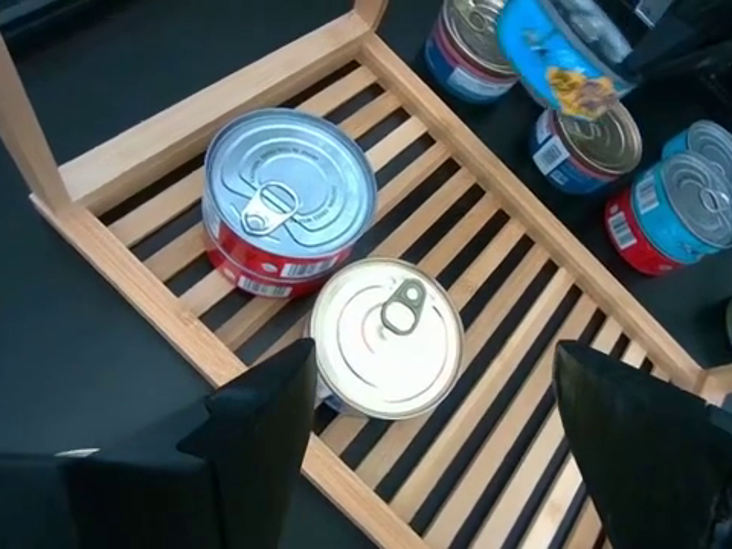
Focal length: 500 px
(1) Now determine: the spot at (366, 127) or the spot at (403, 481), which is farther from the camera?
Solution: the spot at (366, 127)
(2) Tell me if the spot at (432, 170) is nearer to the camera than 79 cm.
Solution: yes
(3) what's the real distance the spot at (366, 127) to the spot at (432, 170)
Solution: 5.7 cm
(4) Guess how far the spot at (455, 217) is from the lens.
Solution: 36.2 cm
(5) Kindly provide the distance between the spot at (203, 52) and the spot at (403, 481).
Solution: 30.4 cm
(6) How far away from the viewer does the spot at (203, 52) sit?
Solution: 33.8 cm
